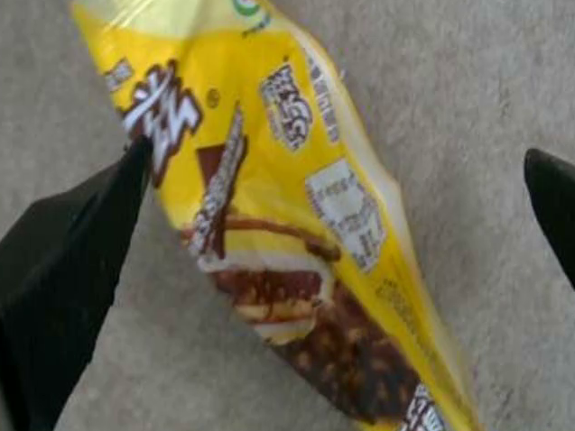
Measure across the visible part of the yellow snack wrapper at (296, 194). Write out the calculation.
True size: about 6.8 cm
Endpoints: (190, 250), (375, 154)
Size in the image = sqrt((375 - 190)^2 + (250 - 154)^2) = 208 px
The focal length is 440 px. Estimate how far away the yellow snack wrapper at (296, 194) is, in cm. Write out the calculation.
Depth = focal length * true size / size in the image = 440 * 6.8 / 208 = 14.4 cm
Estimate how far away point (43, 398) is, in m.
0.079
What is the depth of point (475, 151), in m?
0.184
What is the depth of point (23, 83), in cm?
14.4
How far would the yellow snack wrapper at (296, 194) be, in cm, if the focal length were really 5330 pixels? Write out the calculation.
Depth = focal length * true size / size in the image = 5330 * 6.8 / 208 = 174.2 cm
